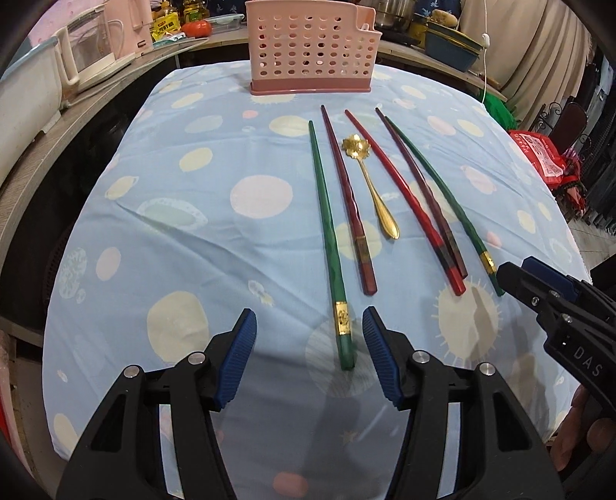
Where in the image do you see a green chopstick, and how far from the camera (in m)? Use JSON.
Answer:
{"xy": [329, 239], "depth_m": 0.160}

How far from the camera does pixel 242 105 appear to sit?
258mm

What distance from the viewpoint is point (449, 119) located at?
11.32 inches

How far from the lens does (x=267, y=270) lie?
0.148m

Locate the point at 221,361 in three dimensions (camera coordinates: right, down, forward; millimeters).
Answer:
(-32, 41, 75)

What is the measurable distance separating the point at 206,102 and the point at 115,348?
316 mm

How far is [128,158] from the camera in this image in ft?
0.674

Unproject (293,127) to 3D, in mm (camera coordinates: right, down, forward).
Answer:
(-16, -131, 231)

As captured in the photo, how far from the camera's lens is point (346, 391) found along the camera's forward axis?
114 millimetres

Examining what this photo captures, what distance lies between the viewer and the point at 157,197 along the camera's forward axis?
0.174 meters

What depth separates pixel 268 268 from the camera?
0.149 m

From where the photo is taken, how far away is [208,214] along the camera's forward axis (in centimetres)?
16.8

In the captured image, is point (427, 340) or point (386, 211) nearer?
point (427, 340)

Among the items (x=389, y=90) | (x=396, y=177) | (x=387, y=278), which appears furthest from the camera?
(x=389, y=90)

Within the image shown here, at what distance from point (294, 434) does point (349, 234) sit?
134 mm

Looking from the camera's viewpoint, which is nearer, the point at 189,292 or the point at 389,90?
the point at 189,292

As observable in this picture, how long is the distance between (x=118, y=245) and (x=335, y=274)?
0.174 meters

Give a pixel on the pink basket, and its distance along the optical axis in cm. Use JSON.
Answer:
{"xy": [314, 46], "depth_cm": 22.6}

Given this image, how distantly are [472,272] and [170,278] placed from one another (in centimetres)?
22.5
